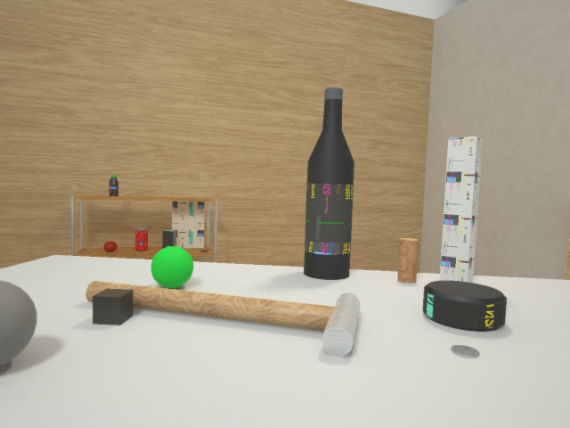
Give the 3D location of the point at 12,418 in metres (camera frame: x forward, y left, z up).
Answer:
(0.231, 0.163, -0.123)

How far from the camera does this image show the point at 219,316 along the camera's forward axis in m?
0.405

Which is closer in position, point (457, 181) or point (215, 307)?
point (215, 307)

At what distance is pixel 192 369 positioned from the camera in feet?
0.979

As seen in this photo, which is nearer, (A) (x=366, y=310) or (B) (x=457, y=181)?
(A) (x=366, y=310)

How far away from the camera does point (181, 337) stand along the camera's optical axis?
36.0cm

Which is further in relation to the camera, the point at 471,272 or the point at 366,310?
the point at 471,272

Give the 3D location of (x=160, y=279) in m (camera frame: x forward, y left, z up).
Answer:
(0.506, 0.164, -0.086)

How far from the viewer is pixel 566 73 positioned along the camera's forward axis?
222.3cm

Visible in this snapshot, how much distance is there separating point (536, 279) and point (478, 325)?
34.5 cm

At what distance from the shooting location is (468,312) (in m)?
0.396

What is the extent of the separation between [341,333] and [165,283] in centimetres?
27.4

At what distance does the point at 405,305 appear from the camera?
483mm

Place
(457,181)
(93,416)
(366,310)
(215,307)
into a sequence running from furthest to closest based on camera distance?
(457,181)
(366,310)
(215,307)
(93,416)

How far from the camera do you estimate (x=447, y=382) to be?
0.957 feet

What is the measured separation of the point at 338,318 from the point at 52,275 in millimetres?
456

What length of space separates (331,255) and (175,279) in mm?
237

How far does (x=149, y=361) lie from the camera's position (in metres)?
0.309

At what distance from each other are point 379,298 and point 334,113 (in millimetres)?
291

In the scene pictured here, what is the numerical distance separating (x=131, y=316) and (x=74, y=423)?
0.187 meters

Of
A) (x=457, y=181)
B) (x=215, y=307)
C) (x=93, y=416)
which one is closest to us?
(x=93, y=416)

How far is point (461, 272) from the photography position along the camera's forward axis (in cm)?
56.0

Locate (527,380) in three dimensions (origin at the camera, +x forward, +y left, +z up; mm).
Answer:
(298, -189, -129)
